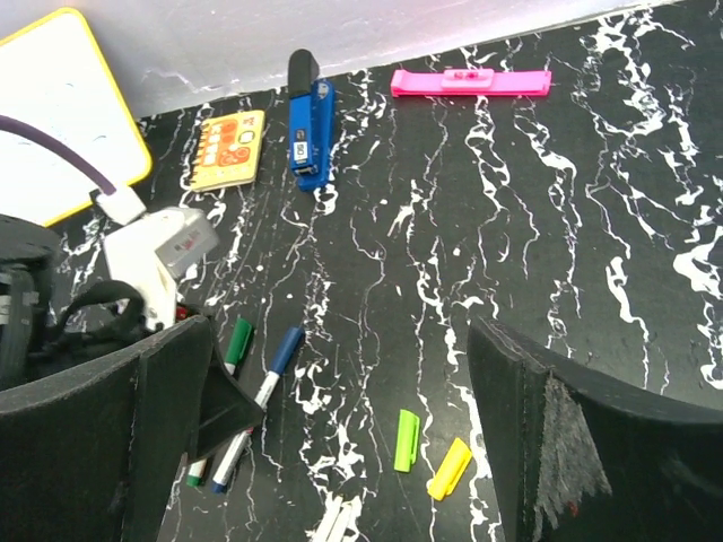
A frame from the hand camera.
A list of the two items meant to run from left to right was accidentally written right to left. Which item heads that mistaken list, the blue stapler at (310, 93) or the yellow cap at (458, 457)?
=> The yellow cap
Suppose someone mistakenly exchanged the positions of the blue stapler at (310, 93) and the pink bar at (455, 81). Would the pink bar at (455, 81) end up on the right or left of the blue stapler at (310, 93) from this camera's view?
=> Left
